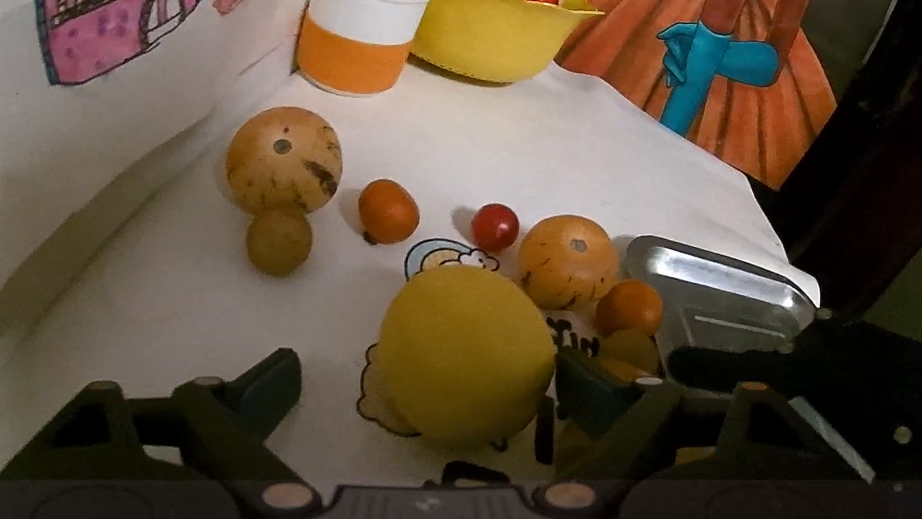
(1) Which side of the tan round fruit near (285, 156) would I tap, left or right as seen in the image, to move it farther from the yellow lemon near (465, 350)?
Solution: right
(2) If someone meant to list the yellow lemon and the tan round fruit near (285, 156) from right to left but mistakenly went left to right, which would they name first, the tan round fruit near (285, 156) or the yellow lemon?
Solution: the tan round fruit
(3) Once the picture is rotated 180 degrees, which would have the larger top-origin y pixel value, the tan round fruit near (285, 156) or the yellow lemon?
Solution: the tan round fruit
